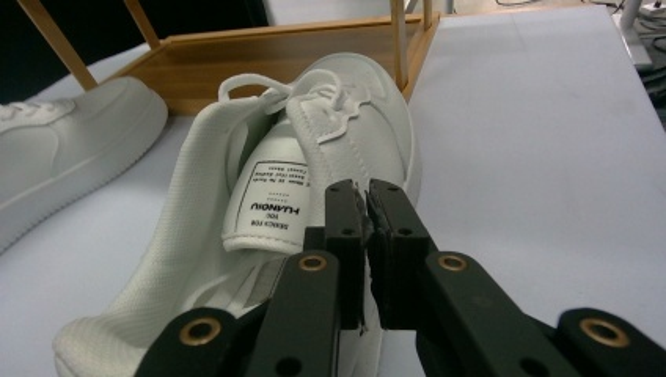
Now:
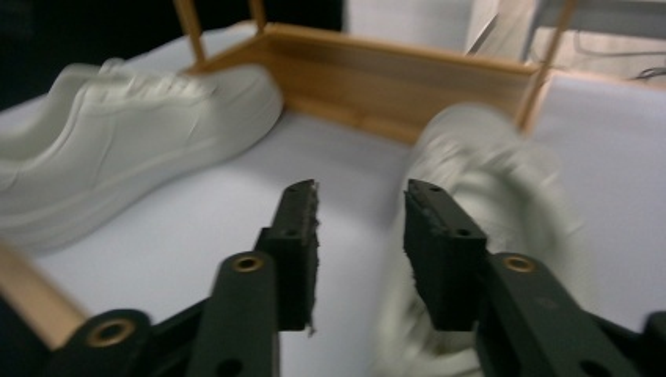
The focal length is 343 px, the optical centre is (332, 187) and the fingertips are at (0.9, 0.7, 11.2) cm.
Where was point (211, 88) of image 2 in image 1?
[70, 105]
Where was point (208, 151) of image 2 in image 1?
[85, 173]
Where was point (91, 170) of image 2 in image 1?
out of view
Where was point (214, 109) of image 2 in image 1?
[77, 126]
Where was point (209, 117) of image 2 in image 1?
[73, 135]
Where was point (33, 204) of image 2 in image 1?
out of view
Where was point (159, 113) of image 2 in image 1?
[7, 141]
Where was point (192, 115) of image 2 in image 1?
[51, 137]
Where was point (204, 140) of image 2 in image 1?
[78, 163]
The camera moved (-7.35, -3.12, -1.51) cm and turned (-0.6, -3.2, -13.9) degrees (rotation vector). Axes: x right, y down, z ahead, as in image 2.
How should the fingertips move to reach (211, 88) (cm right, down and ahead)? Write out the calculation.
Same point in image 1: (70, 105)
Lens distortion: small
Without the rotation = (70, 105) rotated by (0.6, 3.2, 13.9) degrees = (125, 48)
Parallax in x = 125 − 211 = -86 px
Pixels from centre = 125 − 332 = -207 px
Depth = (focal length × move right − pixels from centre × move ahead) ÷ parallax = (343 × (-7.35) − (-207) × (-1.51)) ÷ (-86) = (-2521.05 − 312.57) ÷ (-86) = -2833.62 ÷ (-86) = 32.9 cm
Right of the camera = (x − centre x) × depth ÷ focal length = (211 − 332) × 32.9 ÷ 343 = -11.6 cm
Down from the camera = (y − centre y) × depth ÷ focal length = (88 − 187) × 32.9 ÷ 343 = -9.5 cm
From the fingertips = (right, down, depth) − fingertips = (-11.6, -9.5, 32.9) − (0.9, 0.7, 11.2) = (-12.5, -10.2, 21.7) cm
Between the fingers? no
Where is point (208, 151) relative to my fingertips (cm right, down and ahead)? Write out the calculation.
Same point in image 1: (85, 173)
Lens distortion: small
Without the rotation = (85, 173) rotated by (0.6, 3.2, 13.9) degrees = (123, 115)
Parallax in x = 123 − 208 = -85 px
Pixels from centre = 123 − 332 = -209 px
Depth = (focal length × move right − pixels from centre × move ahead) ÷ parallax = (343 × (-7.35) − (-209) × (-1.51)) ÷ (-85) = (-2521.05 − 315.59) ÷ (-85) = -2836.64 ÷ (-85) = 33.4 cm
Right of the camera ≈ -12.2 cm
Down from the camera ≈ -3.6 cm
From the fingertips = (right, down, depth) − fingertips = (-12.2, -3.6, 33.4) − (0.9, 0.7, 11.2) = (-13.1, -4.3, 22.2) cm
Between the fingers? no
